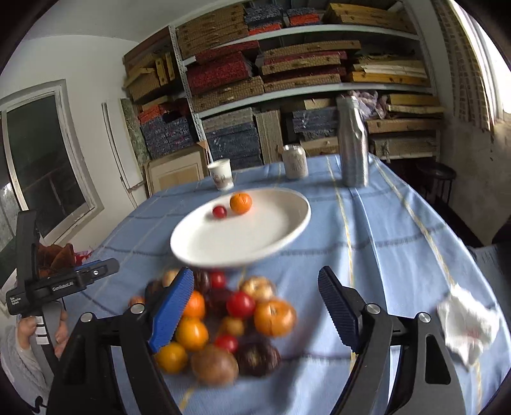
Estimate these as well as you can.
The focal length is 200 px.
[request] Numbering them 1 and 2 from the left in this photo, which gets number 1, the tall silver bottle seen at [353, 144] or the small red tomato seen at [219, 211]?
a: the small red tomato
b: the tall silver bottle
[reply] a
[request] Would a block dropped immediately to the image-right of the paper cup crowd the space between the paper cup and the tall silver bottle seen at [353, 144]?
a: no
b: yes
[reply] b
